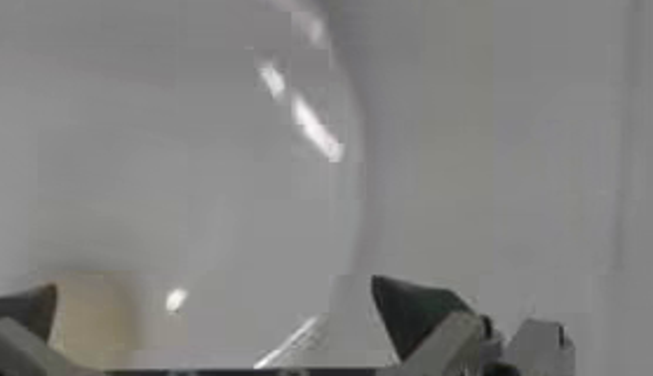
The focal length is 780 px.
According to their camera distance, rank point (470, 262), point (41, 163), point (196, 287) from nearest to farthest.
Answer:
point (41, 163), point (196, 287), point (470, 262)

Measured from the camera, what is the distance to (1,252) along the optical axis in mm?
395

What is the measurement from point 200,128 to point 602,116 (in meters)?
0.267

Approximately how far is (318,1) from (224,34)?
6.3 cm

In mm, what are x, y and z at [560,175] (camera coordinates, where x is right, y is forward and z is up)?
(145, 528, 10)

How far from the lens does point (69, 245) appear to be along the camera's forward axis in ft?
1.343

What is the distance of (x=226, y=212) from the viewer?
441mm

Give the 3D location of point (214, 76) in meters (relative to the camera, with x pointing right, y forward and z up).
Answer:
(-0.063, 0.427, 0.062)

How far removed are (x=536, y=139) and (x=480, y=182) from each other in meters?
0.047

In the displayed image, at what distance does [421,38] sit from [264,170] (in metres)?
0.127

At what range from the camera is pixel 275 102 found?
1.444 feet

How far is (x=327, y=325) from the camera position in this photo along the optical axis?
0.472 m

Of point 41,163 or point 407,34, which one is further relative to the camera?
point 407,34

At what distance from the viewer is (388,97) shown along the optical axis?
0.475m

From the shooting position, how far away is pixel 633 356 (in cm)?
56.9

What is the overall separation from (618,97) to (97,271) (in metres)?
0.350

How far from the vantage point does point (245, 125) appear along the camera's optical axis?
0.437 meters

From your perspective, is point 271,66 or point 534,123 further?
point 534,123

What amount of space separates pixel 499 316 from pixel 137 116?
265 millimetres

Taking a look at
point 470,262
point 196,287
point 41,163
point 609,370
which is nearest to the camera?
point 41,163

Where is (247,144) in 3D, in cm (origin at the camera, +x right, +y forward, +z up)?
(-4.5, 43.9, 2.5)

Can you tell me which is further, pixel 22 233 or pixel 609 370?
pixel 609 370

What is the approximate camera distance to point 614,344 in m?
0.562
